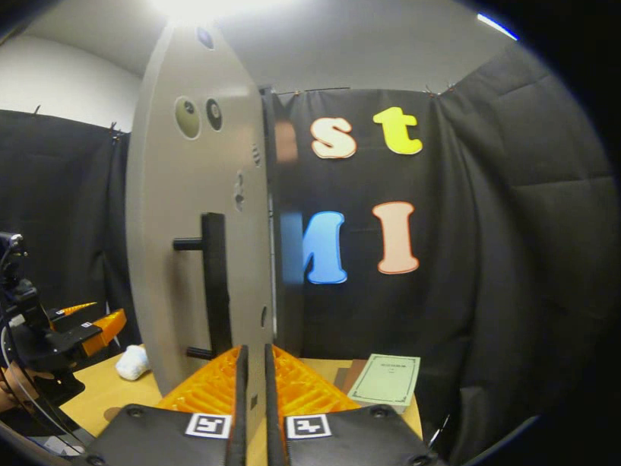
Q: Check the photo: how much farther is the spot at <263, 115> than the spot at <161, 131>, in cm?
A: The spot at <263, 115> sits 31.6cm further back.
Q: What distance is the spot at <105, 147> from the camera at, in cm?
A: It's about 76.9cm away.
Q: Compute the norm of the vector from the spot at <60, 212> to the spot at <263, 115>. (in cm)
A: About 87.5cm, straight-line.
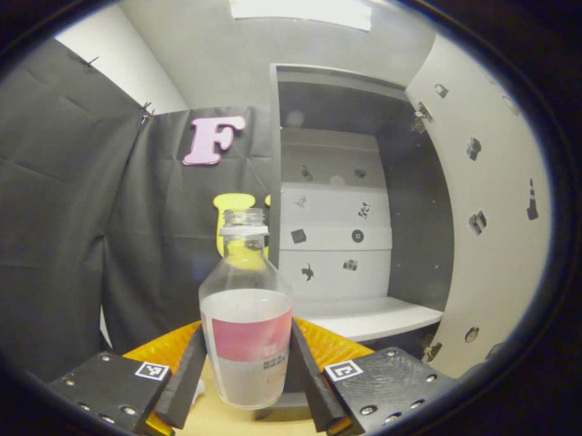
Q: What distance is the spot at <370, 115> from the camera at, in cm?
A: It's about 20.9cm away.
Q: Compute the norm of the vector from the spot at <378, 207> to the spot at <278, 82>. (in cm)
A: About 19.4cm, straight-line.
